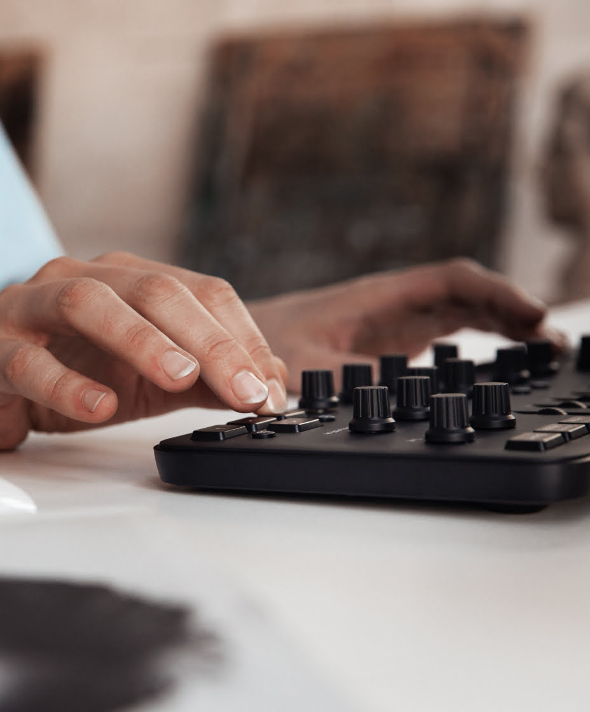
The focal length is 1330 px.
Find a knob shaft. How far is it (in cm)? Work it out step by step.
Pixel: (449, 419)
Opposite edges: (446, 393), (451, 442)
Apparent size = √((451 − 446)² + (442 − 393)²) = 49 px
Actual size ≈ 1.5 cm
Depth = focal length × actual size / apparent size = 1330 × 1.5 / 49 = 40.7 cm
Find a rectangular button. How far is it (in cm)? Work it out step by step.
Pixel: (535, 441)
Opposite edges: (505, 445), (564, 439)
Apparent size = √((564 − 505)² + (445 − 439)²) = 59 px
Actual size ≈ 1.8 cm
Depth = focal length × actual size / apparent size = 1330 × 1.8 / 59 = 40.6 cm
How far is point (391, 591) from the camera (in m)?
0.347
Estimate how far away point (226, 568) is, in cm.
36.1
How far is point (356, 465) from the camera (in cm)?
40.7
